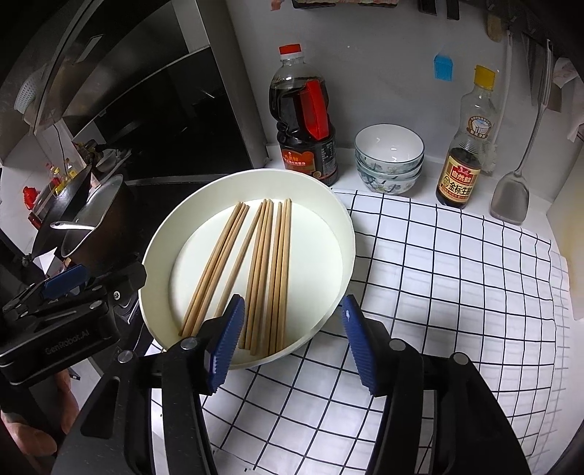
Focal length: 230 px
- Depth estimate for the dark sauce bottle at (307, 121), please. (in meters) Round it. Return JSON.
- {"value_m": 0.30}
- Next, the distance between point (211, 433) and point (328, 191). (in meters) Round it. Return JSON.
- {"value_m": 0.35}
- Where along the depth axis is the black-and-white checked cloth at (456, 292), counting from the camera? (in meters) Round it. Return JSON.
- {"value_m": 0.25}
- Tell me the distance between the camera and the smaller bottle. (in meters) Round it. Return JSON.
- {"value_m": 0.24}
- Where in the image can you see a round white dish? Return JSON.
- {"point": [343, 234]}
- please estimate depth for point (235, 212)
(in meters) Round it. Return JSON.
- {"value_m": 0.37}
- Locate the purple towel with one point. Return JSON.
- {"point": null}
